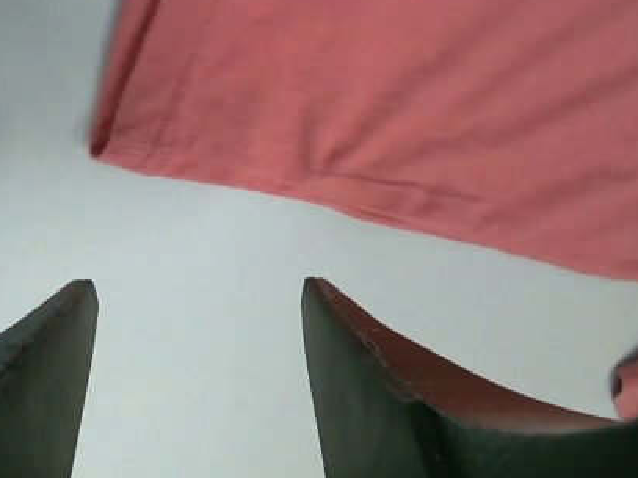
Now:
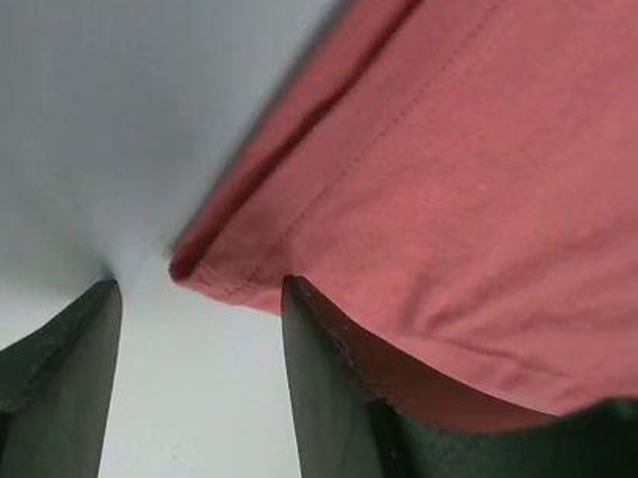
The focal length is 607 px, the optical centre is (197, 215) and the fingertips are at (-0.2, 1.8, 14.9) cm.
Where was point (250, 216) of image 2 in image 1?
[138, 87]
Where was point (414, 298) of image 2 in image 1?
[305, 141]
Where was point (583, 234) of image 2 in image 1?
[430, 56]
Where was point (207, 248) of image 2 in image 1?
[112, 123]
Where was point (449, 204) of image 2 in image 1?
[300, 49]
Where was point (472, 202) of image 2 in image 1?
[318, 44]
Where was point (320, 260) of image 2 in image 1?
[212, 121]
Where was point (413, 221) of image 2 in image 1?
[276, 71]
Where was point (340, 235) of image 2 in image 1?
[221, 95]
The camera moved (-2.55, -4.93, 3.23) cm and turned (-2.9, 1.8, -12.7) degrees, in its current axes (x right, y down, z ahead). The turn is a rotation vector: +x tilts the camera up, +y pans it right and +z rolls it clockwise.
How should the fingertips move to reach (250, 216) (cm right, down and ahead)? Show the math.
In image 1: (138, 87)
Lens distortion: small
With the camera's turn undone = (138, 87) rotated by (2.9, -1.8, 12.7) degrees = (151, 42)
Shift in y = 42 - 216 = -174 px
Pixels from centre = 42 - 215 = -173 px
Depth = (focal length * move down - pixels from centre * move ahead) / shift = (607 * (-4.93) - (-173) * 3.23) / (-174) = (-2992.51 - (-558.79)) / (-174) = -2433.72 / (-174) = 14.0 cm
Right of the camera = (x - centre x) * depth / focal length = (250 - 197) * 14.0 / 607 = 1.2 cm
Down from the camera = (y - centre y) * depth / focal length = (216 - 215) * 14.0 / 607 = 0.0 cm
Offset = (right, down, depth) - fingertips = (1.2, 0.0, 14.0) - (-0.2, 1.8, 14.9) = (1.4, -1.8, -0.9) cm
Would the fingertips close on that exact spot? no
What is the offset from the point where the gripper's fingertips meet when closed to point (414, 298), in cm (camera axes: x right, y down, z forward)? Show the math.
In image 1: (305, 141)
Lens distortion: small
With the camera's turn undone = (305, 141) rotated by (2.9, -1.8, 12.7) degrees = (303, 134)
Shift in y = 134 - 298 = -164 px
Pixels from centre = 134 - 215 = -81 px
Depth = (focal length * move down - pixels from centre * move ahead) / shift = (607 * (-4.93) - (-81) * 3.23) / (-164) = (-2992.51 - (-261.63)) / (-164) = -2730.88 / (-164) = 16.7 cm
Right of the camera = (x - centre x) * depth / focal length = (414 - 197) * 16.7 / 607 = 6.0 cm
Down from the camera = (y - centre y) * depth / focal length = (298 - 215) * 16.7 / 607 = 2.3 cm
Offset = (right, down, depth) - fingertips = (6.0, 2.3, 16.7) - (-0.2, 1.8, 14.9) = (6.2, 0.5, 1.8) cm
Would the fingertips close on that exact spot? no
